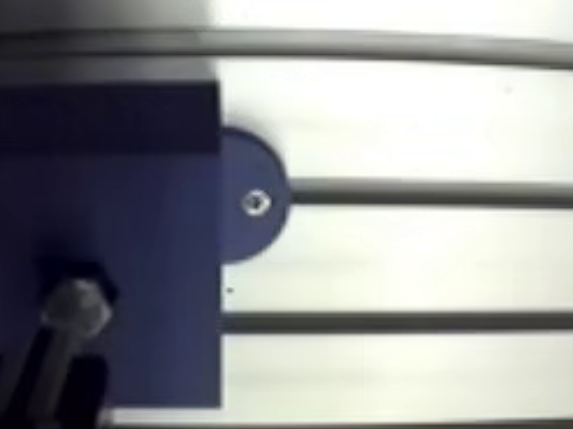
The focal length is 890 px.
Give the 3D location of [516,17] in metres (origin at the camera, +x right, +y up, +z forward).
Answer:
(0.075, 0.064, 0.277)

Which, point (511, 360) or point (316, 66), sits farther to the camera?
point (511, 360)

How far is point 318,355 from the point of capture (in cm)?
32.2

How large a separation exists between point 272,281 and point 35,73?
10.7 cm

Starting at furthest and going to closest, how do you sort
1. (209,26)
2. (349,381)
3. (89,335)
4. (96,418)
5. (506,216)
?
(349,381)
(506,216)
(209,26)
(89,335)
(96,418)

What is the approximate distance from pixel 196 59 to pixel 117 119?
46 mm

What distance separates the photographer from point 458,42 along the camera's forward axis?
286 mm

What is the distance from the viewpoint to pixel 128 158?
0.213m

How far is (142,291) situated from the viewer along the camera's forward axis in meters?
0.227

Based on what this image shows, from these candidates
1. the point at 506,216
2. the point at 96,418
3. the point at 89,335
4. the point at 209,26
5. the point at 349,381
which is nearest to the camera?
the point at 96,418

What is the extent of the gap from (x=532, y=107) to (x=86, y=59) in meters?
0.146

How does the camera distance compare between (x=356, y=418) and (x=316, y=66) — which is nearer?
(x=316, y=66)

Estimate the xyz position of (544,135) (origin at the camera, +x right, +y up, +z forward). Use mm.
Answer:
(88, 27, 293)

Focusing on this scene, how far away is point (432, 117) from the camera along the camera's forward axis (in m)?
0.288

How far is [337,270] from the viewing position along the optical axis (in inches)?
12.14

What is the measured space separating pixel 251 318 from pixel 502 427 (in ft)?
0.378

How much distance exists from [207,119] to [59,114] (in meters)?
0.042

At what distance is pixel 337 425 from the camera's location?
34.3cm

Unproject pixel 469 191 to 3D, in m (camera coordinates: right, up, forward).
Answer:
(0.064, 0.008, 0.307)

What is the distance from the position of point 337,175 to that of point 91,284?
0.103m

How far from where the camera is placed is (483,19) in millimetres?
276

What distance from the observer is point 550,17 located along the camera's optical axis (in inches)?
10.92
